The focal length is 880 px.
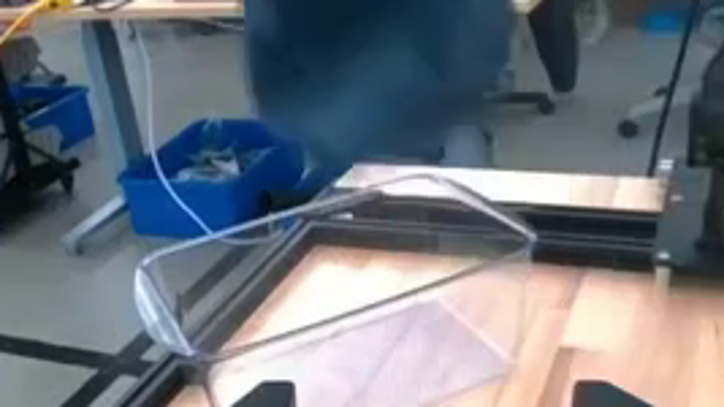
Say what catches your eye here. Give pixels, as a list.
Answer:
- clear tray (359, 294)

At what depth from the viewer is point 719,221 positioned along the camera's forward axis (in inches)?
26.76

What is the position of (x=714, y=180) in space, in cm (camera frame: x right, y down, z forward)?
(27.3, -1.7, 68.2)

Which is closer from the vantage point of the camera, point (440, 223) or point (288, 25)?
point (288, 25)

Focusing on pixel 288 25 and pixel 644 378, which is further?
pixel 644 378

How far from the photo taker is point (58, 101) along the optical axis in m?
3.671

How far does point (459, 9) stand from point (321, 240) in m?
0.418

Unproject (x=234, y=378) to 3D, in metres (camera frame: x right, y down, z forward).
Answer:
(-0.076, 0.105, 0.519)

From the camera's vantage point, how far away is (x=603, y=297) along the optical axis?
0.687 meters

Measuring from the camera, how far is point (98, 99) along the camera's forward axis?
3.196m

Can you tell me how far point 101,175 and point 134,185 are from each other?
680 mm

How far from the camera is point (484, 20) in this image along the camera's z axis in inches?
16.95

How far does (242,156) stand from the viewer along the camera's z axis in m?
3.250

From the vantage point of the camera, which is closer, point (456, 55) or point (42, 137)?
point (456, 55)

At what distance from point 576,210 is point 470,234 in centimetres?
11.3

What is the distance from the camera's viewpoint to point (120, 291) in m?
2.710

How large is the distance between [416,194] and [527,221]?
11.2 centimetres

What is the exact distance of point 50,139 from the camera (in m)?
3.611
